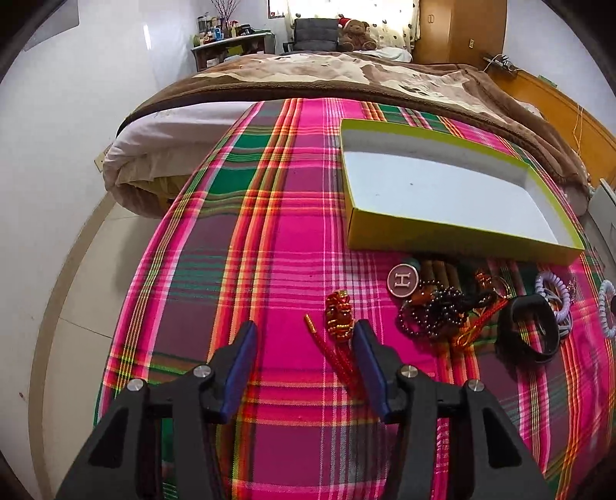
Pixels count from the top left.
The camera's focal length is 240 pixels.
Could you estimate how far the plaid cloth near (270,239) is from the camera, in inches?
6.2 in
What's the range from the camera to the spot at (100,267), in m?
0.767 m
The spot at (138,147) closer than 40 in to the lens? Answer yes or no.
Yes
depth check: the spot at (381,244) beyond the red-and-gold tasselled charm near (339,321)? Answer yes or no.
Yes
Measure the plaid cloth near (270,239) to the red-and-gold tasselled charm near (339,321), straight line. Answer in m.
0.072 m
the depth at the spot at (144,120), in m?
0.414 m
